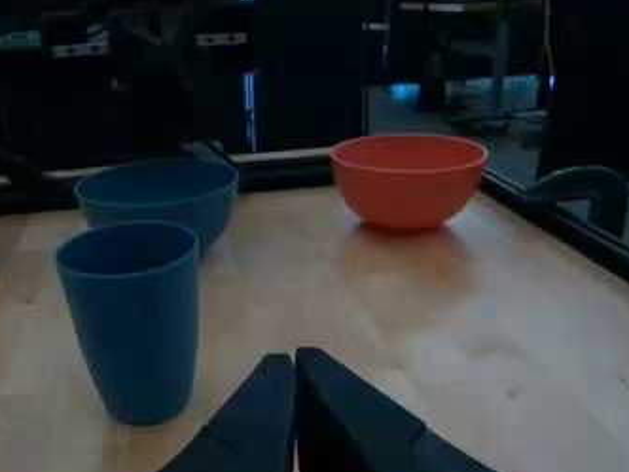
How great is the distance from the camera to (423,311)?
1.524ft

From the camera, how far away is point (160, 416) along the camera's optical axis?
335 millimetres

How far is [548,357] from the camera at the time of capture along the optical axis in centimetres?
40.9

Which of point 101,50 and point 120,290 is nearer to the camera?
point 120,290

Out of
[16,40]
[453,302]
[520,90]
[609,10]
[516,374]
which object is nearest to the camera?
[516,374]

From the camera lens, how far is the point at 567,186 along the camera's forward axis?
2.109 feet

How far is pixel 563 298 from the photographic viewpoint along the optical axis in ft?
1.597

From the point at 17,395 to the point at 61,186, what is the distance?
38.3 cm

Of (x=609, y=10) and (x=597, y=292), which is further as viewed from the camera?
(x=609, y=10)

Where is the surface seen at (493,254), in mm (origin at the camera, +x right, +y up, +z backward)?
(153, -17, -563)

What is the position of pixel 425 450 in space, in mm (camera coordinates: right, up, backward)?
(12, -24, -69)

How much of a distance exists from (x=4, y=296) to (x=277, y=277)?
228 mm

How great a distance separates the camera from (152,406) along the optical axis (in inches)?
12.99

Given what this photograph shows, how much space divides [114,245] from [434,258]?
0.300 meters

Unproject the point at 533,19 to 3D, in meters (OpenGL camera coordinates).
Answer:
(1.580, 1.580, -4.877)

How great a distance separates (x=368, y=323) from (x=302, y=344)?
5.5cm

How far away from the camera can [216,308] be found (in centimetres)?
46.7

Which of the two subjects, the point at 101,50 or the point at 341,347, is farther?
the point at 101,50

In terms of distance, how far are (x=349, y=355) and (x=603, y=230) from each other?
12.48 inches

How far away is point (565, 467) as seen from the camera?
0.316m

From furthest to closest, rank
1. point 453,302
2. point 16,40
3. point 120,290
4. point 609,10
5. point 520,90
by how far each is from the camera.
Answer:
point 520,90
point 609,10
point 16,40
point 453,302
point 120,290

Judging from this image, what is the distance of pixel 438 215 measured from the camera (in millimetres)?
598

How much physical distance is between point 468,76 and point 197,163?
15.995 ft
